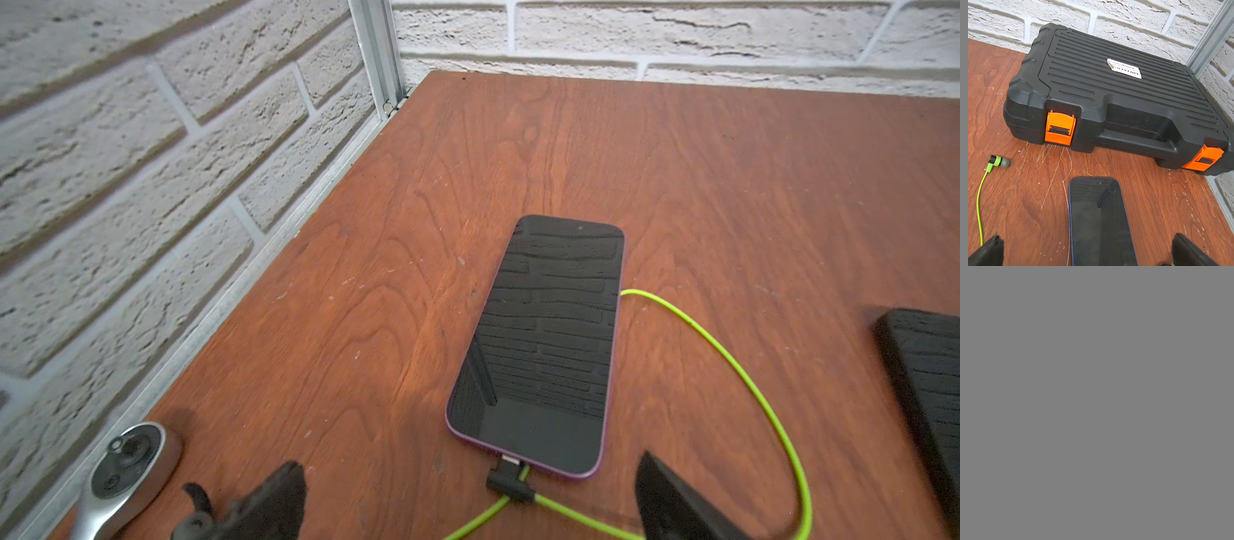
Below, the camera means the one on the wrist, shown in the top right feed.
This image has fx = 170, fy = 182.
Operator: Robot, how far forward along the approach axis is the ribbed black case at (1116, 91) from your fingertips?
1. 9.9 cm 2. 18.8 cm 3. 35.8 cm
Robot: 2.
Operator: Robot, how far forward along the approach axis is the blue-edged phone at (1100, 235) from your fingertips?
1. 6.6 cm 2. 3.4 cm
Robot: 1.
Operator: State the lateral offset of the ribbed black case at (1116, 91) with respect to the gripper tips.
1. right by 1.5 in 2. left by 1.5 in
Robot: 1.
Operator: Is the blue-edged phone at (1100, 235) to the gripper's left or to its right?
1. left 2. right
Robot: 2.
